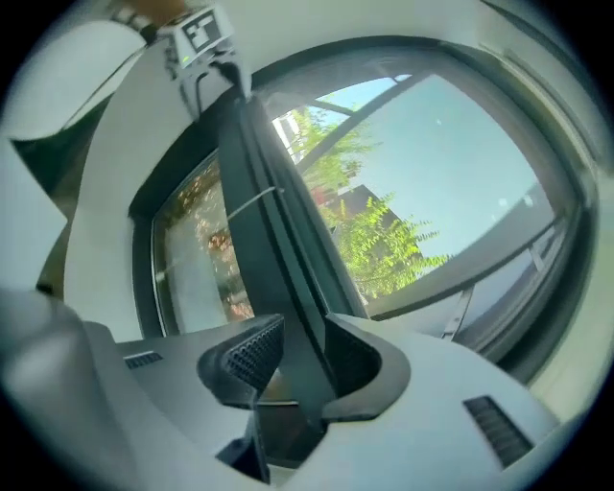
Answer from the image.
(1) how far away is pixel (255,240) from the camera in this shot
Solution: 18.9 cm
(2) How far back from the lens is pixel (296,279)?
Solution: 15.8 cm
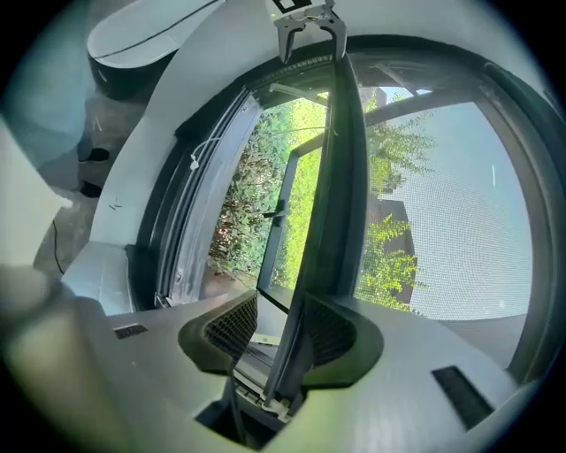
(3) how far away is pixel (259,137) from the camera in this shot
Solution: 58.1 cm
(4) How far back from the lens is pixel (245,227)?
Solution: 57.8 cm
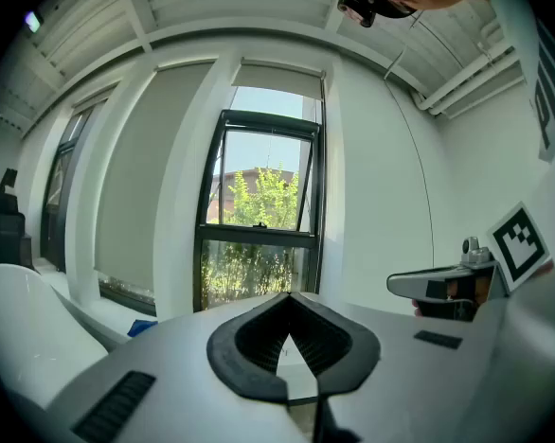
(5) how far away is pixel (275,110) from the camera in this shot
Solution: 104.4 cm
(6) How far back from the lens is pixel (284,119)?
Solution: 91.8 cm
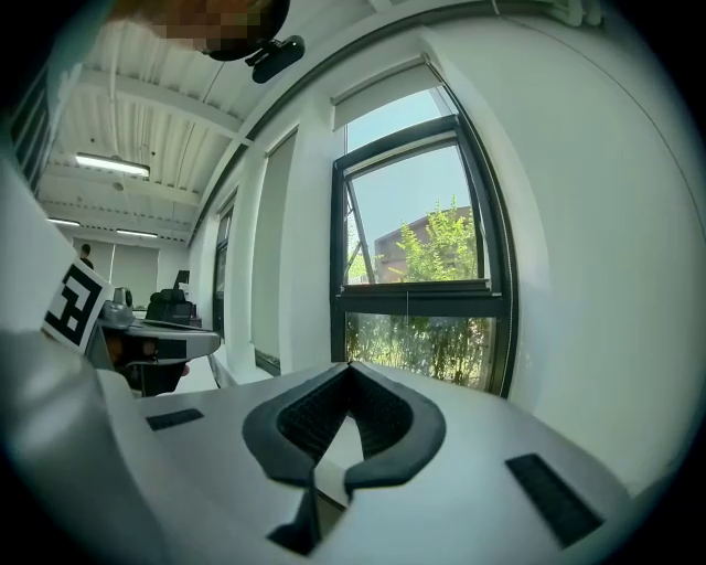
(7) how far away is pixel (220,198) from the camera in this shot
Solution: 203.4 cm
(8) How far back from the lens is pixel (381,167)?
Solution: 85.8 cm
